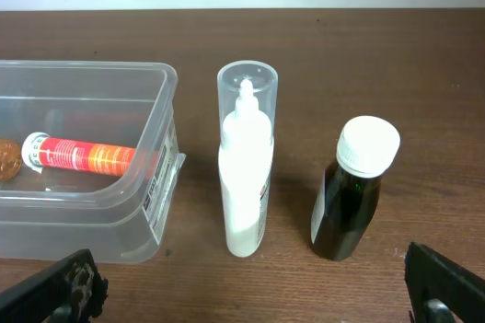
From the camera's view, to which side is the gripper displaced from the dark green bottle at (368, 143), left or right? Left
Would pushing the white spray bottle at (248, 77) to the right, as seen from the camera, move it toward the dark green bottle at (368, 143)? Yes
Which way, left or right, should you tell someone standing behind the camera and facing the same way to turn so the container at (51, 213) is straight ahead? Left
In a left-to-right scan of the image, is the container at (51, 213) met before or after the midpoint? Before
